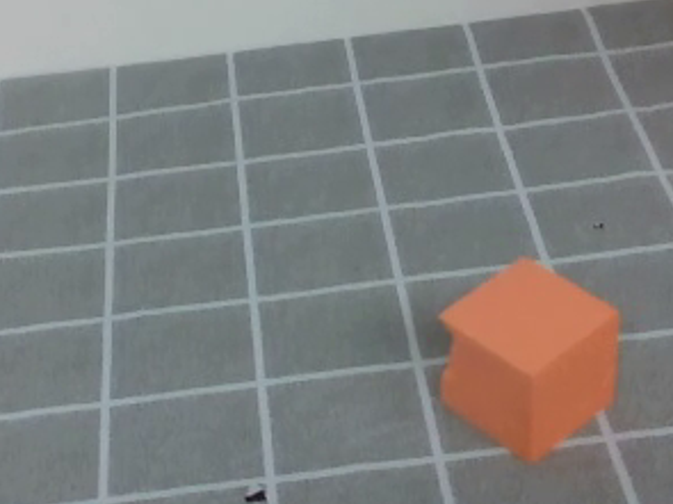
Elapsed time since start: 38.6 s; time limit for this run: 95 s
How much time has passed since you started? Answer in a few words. 38.6 s
The point at [605, 222] is how far from the salmon-orange cube at [534, 359]? No need to be exact. Write numbers in words. twelve centimetres
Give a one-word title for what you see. Cube
What's the z-distance of the point at [14, 311] from the camera? No need to be exact. Write numbers in words. forty-seven centimetres
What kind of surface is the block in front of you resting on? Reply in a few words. a grey surface with grid lines
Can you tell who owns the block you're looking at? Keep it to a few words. No, I can't tell
